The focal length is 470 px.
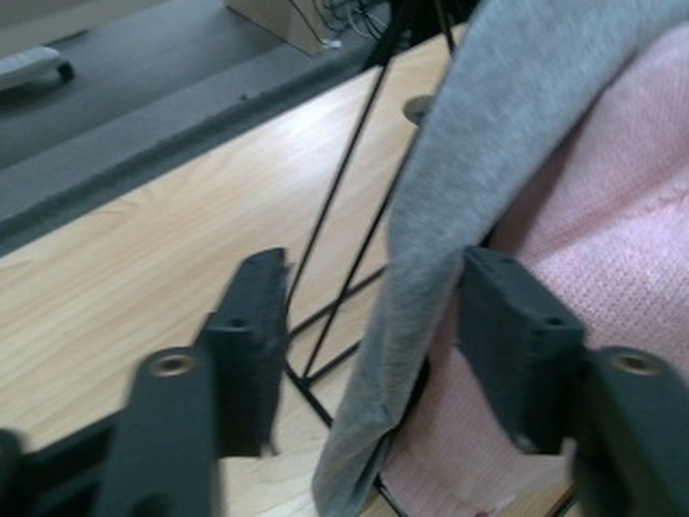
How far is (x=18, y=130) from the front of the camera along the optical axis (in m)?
1.35

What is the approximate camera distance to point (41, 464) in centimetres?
6.0

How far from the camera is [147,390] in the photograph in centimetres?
6.2

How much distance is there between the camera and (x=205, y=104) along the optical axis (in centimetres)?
141.8

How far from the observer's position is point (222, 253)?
31.7cm

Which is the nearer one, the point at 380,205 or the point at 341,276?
the point at 341,276

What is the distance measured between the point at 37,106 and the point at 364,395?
5.508 ft

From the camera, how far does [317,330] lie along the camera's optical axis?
0.916 ft

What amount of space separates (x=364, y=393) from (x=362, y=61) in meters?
1.58

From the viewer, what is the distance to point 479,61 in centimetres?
11.0

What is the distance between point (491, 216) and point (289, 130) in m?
0.32

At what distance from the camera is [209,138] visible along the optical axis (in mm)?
1318

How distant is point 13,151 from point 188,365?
1559 millimetres

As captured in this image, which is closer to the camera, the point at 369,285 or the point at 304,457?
the point at 304,457

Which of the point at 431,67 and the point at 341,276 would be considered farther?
the point at 431,67

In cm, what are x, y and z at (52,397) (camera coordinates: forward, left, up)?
(25.3, 16.3, -7.7)

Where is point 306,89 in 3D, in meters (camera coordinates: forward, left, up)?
(1.472, 0.121, 0.534)

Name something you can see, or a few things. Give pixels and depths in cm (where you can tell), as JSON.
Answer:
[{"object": "wire stand", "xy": [336, 182]}, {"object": "pink hat", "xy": [670, 216], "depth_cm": 10.5}]
